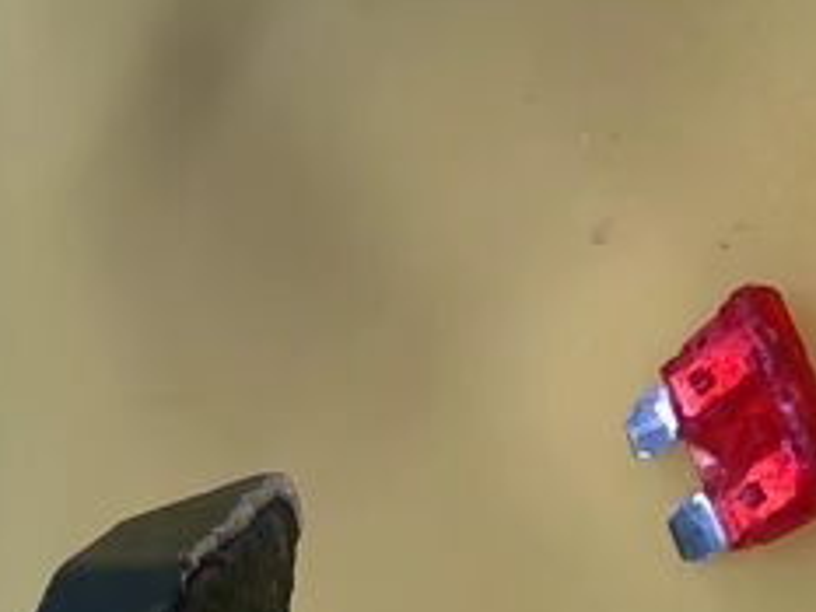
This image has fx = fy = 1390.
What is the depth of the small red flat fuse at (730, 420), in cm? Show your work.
True size ≈ 1.8 cm
Endpoints: (692, 337), (783, 537)
Size in the image = √((783 - 692)² + (537 - 337)²) = 220 px
Depth = focal length · true size / size in the image = 1390 · 1.8 / 220 = 11.4 cm
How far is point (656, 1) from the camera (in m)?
0.121
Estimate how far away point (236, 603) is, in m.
0.088
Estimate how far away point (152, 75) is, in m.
0.182
